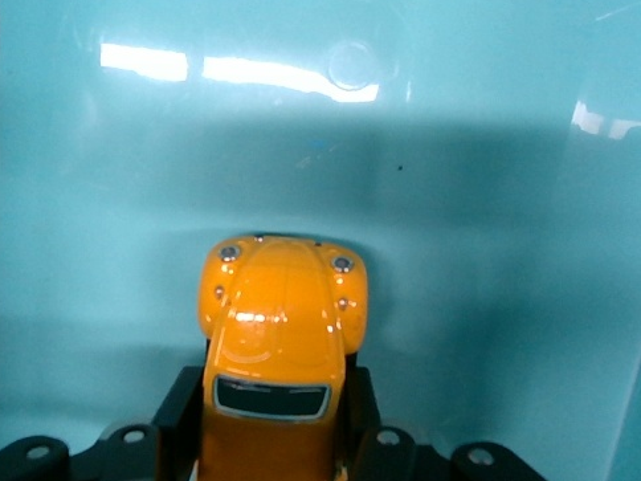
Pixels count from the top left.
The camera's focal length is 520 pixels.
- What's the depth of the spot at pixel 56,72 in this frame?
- About 6.1 inches
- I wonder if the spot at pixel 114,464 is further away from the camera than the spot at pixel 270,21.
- No
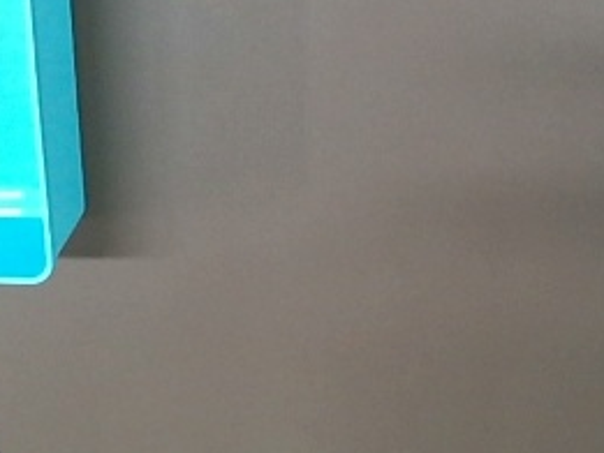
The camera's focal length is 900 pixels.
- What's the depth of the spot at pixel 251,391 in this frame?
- About 26.9 inches
